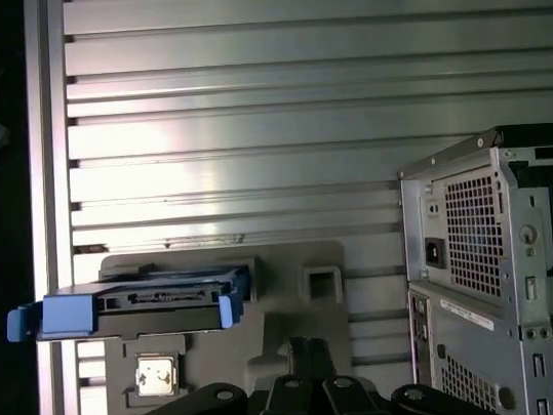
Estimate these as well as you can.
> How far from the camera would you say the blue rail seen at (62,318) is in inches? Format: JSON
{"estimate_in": 8.3}
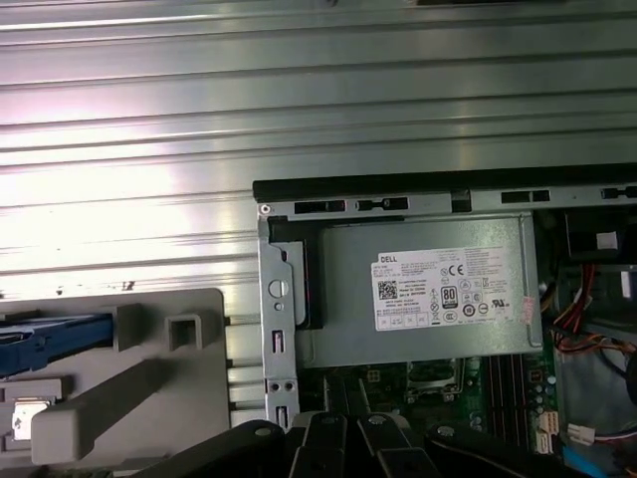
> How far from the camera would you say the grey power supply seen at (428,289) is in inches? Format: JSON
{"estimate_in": 8.6}
